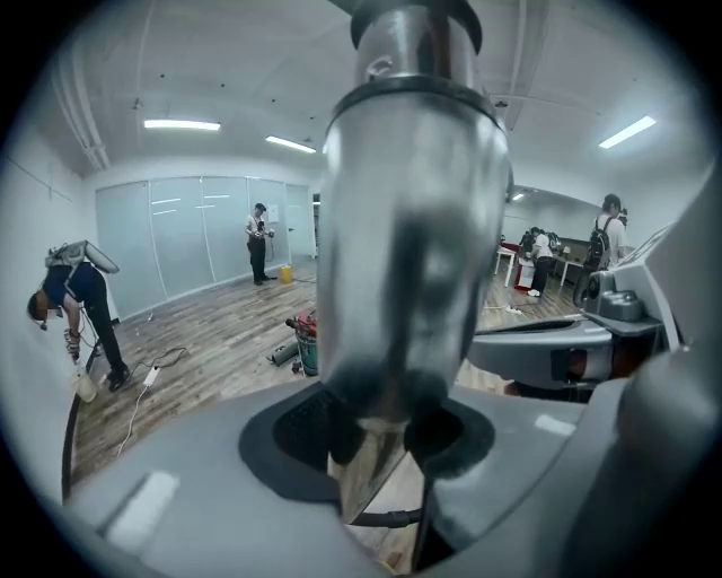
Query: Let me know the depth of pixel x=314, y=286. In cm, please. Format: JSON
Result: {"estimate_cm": 306.0}
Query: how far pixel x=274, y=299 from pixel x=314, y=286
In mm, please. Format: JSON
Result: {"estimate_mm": 792}
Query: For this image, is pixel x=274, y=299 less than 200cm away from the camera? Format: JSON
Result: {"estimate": false}
